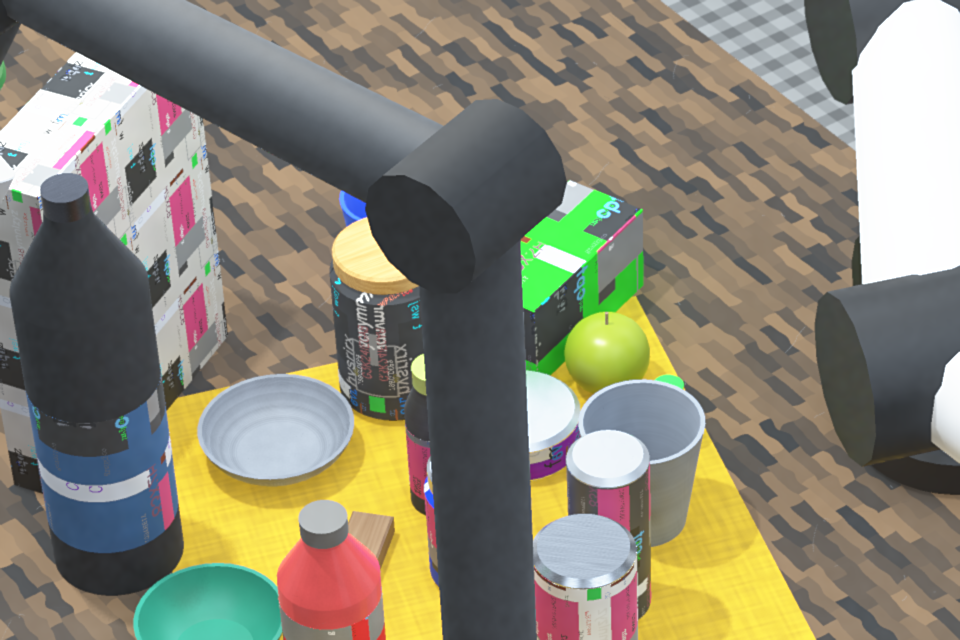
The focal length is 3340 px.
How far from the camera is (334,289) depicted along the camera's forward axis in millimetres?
2297

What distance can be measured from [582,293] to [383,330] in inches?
6.51

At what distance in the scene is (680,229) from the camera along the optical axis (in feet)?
8.215

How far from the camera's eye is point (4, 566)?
225.6 cm

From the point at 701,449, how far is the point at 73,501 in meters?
0.441

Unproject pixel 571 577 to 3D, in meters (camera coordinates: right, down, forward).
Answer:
(0.056, 0.158, 2.053)

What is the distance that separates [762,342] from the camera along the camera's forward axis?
240.1cm

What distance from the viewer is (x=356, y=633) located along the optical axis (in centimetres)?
207.2

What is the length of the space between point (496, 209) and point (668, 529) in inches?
31.25

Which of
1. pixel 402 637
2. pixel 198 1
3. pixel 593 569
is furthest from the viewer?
pixel 198 1

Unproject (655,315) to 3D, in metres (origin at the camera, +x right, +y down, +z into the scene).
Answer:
(0.128, -0.003, 2.429)

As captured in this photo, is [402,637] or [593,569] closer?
[593,569]

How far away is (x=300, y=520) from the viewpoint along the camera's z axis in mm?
2044

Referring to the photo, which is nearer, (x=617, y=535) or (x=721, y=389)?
(x=617, y=535)

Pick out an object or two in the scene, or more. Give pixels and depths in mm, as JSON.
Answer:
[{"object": "bowl", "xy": [276, 429], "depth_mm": 2345}]

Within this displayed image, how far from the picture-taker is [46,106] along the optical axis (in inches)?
86.36

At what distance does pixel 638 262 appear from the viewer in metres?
2.433

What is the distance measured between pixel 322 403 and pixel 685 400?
0.897 feet
